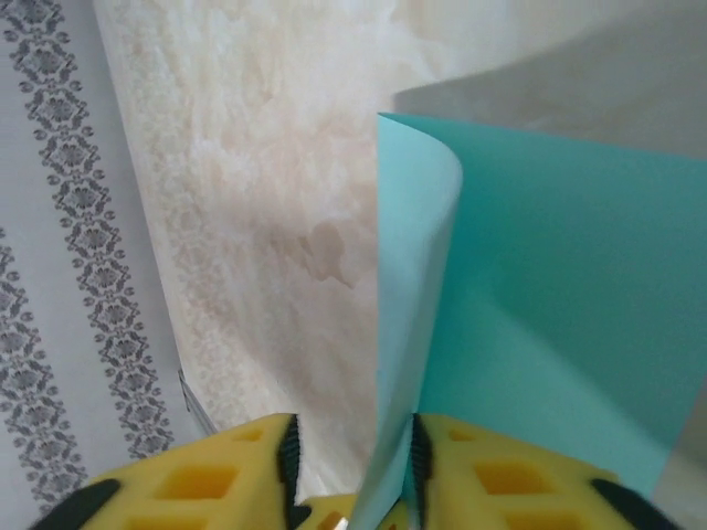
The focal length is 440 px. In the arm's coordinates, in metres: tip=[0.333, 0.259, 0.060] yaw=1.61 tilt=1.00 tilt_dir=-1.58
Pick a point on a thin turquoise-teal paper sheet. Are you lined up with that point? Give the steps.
Thin turquoise-teal paper sheet: at (566, 326)
Going straight down, the gripper lands at: (499, 364)
Error right in the picture ≈ 0.015 m
Error up in the picture ≈ 0.019 m
Picture right, in the arm's axes = (cos(yaw), sin(yaw)) = (cos(1.61), sin(1.61)) = (-0.039, 0.999)
Picture up, in the arm's axes = (-sin(yaw), cos(yaw)) = (-0.999, -0.039)
Move = error right * picture right + error up * picture up = 0.015 * (-0.039, 0.999) + 0.019 * (-0.999, -0.039) = (-0.020, 0.014) m
Goal = tip + move = (0.333, 0.259) + (-0.020, 0.014) = (0.313, 0.273) m
Length of the move = sqrt((-0.020)^2 + 0.014^2) = 0.024 m
Lined up (within 0.02 m)? 0.024 >= 0.02, so no
